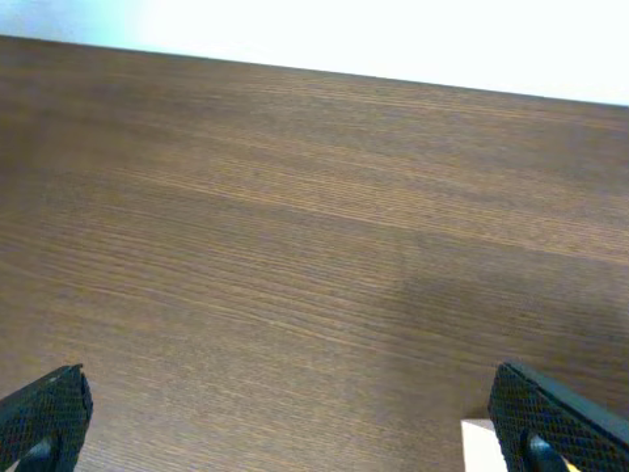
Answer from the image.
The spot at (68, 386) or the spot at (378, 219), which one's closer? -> The spot at (68, 386)
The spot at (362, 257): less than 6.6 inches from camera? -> No
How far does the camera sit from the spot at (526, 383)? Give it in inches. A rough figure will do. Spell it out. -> Three inches
